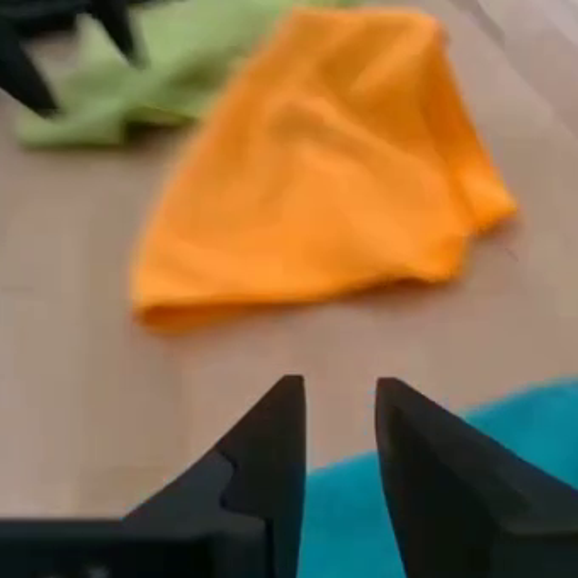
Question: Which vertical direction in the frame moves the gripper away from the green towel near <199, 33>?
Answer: Down.

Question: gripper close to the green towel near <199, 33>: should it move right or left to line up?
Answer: Left.

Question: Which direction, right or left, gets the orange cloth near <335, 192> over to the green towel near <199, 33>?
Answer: Left.

